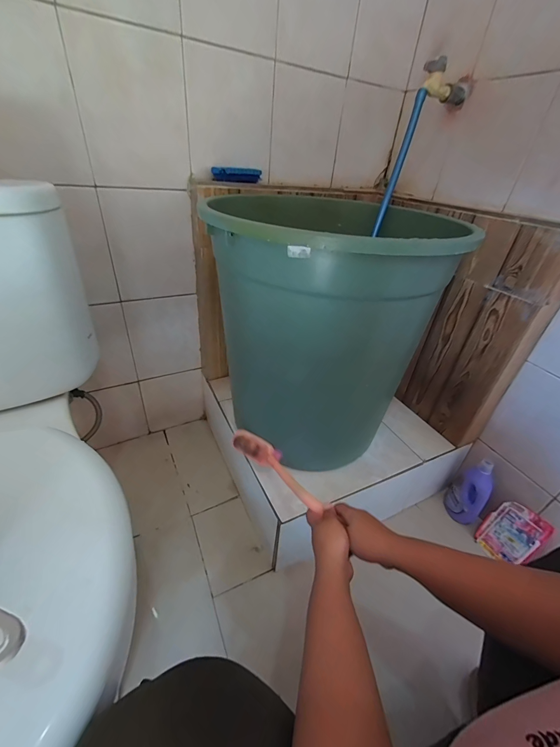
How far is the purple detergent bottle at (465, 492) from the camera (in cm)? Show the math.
Edges: (489, 460), (453, 520)
Physical size parallel to the image plane ≈ 18.2 cm
Apparent size = √((489 - 453)² + (520 - 460)²) = 70 px
Focal length ≈ 310 px
Distance = focal length × physical size / apparent size = 310 × 18.2 / 70 = 80.6 cm
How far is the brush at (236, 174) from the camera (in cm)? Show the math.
Edges: (210, 173), (261, 175)
Physical size parallel to the image plane ≈ 11.6 cm
Apparent size = √((261 - 210)² + (175 - 173)²) = 51 px
Distance = focal length × physical size / apparent size = 310 × 11.6 / 51 = 70.5 cm
